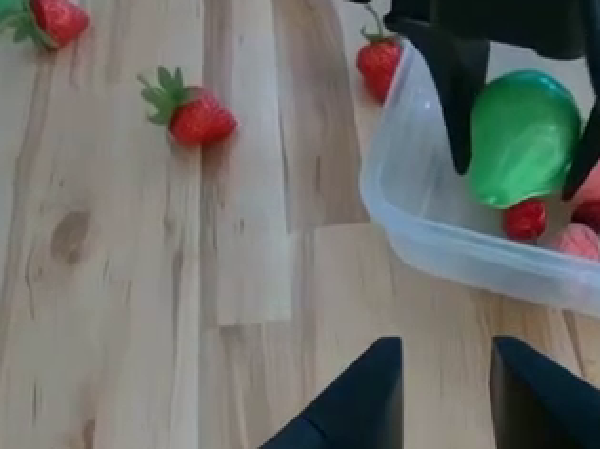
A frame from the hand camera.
Guess how far the point at [389, 379] is from the lens. In cm, please.
8.4
Guess how far the point at [204, 240] is from the lens. In cm, please.
31.8
Guess how far the point at [212, 375] is from the lens. In cm, please.
28.1
Guess how far the point at [560, 198] is from the lens. In cm, please.
31.9
Guess how far the point at [286, 240] is from the lens. In cm, please.
31.5
Guess how far the point at [330, 413] is from the lens. In cm, please.
7.4
Could you work out the distance between the point at [560, 198] and the point at [286, 240]? In cm, please.
14.7
How far from the camera would you say the point at [63, 219] is? In cm, please.
32.9
